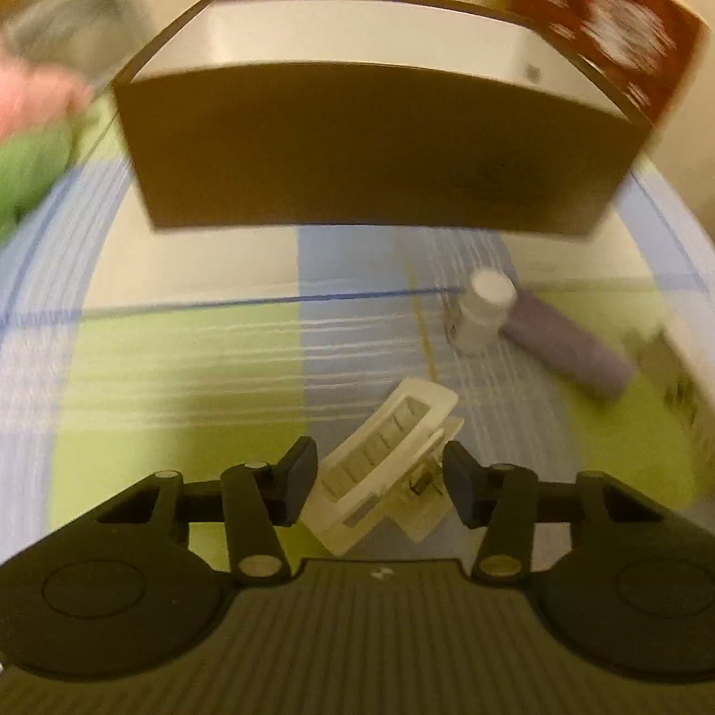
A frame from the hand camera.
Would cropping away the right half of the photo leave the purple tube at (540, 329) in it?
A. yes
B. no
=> B. no
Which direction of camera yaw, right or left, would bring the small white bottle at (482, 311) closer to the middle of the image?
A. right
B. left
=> A. right
